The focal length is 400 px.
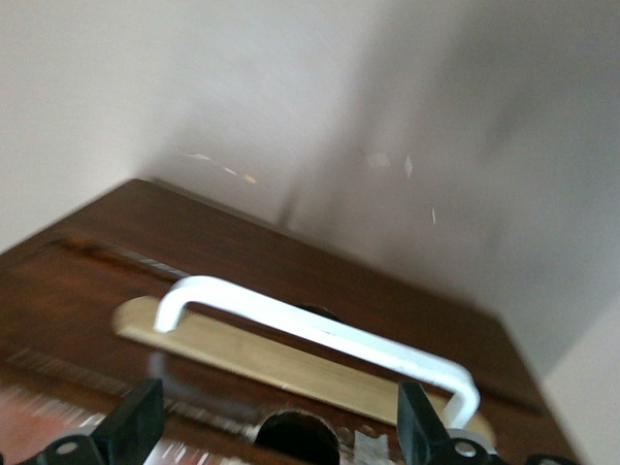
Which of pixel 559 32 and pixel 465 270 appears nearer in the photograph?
pixel 559 32

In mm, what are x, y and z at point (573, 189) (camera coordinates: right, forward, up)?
(203, 309, 33)

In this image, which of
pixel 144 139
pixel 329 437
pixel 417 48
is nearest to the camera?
pixel 329 437

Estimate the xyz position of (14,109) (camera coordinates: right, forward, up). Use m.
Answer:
(-0.234, 0.313, 0.097)

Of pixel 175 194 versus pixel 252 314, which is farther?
pixel 175 194

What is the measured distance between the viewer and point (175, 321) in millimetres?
190

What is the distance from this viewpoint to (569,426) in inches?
16.02

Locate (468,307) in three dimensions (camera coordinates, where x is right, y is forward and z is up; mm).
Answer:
(138, 347, -66)

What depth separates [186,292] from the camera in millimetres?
183

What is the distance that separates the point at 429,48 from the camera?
10.90 inches

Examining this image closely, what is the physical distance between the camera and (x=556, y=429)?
0.232 m

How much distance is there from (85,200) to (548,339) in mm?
433

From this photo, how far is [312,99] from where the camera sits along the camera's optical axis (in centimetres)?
29.5

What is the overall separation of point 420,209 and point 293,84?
0.456 feet

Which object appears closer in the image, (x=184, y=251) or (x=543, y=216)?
(x=184, y=251)

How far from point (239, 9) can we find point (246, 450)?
26.8cm

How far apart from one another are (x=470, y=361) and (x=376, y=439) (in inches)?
4.56

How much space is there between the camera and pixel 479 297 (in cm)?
35.3

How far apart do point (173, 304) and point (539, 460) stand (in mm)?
151

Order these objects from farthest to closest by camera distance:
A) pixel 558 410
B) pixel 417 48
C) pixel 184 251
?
pixel 558 410 → pixel 417 48 → pixel 184 251

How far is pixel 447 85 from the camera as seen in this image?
0.286m

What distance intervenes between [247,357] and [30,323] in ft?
0.312

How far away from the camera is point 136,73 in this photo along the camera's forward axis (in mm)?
296
